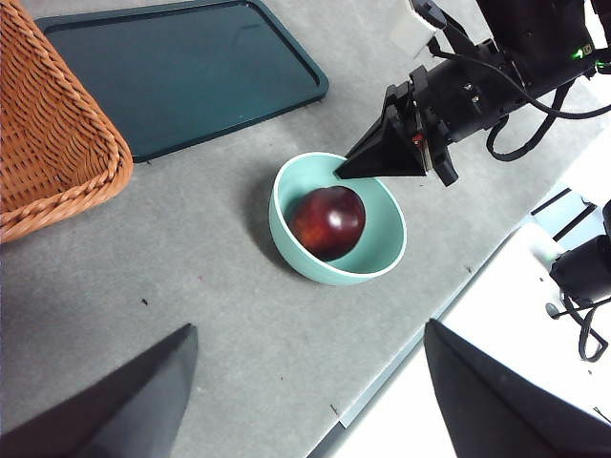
Input: Of point (268, 144) and point (121, 423), which is a longer way from the camera?
Output: point (268, 144)
Input: Looking at this photo, what's the depth of point (391, 220) in cm? Number only.
Output: 37.5
Input: Okay, point (535, 359) versus point (108, 178): which one's closer to the camera?
Output: point (108, 178)
Input: Quick one: point (83, 215) or point (597, 419), which is farther out from the camera?
Output: point (83, 215)
